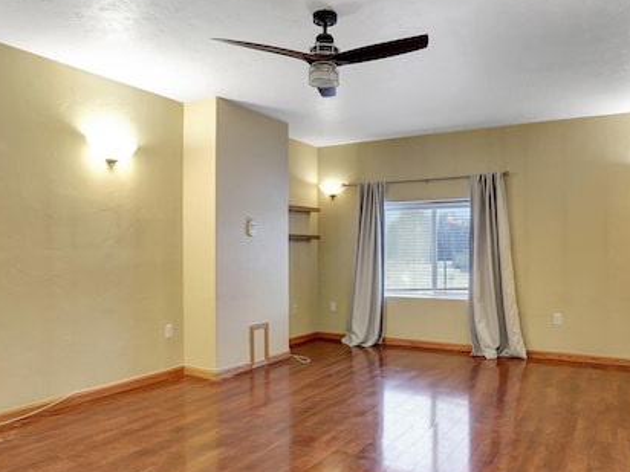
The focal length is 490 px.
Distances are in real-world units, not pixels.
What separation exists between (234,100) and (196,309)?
2.08 m

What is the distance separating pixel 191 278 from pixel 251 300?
659 mm

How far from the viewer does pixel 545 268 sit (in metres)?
5.48

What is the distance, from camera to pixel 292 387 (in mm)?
4505

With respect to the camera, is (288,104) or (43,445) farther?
(288,104)

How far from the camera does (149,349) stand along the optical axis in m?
4.67

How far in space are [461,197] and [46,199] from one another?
437 cm

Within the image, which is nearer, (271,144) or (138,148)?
(138,148)

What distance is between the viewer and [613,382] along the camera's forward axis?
442cm

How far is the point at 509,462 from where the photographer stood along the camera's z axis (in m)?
2.76

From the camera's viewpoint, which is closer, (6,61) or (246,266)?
(6,61)

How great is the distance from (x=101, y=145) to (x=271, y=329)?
2.50m

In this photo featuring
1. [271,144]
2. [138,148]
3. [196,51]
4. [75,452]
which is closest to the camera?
[75,452]

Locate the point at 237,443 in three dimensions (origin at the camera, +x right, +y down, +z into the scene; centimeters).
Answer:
(-49, 134, 317)

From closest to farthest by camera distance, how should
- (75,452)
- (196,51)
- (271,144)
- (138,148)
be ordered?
(75,452) < (196,51) < (138,148) < (271,144)

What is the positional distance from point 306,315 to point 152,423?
3448mm

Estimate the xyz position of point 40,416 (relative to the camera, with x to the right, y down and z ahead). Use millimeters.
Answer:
(-2019, 1339, 3768)

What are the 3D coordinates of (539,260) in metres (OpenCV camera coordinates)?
(2.58, 0.28, 5.51)

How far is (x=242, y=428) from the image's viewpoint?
3.46 metres

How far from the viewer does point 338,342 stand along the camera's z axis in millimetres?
6693

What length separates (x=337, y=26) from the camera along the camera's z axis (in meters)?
3.25

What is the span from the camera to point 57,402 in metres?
3.94

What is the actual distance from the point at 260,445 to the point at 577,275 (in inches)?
158
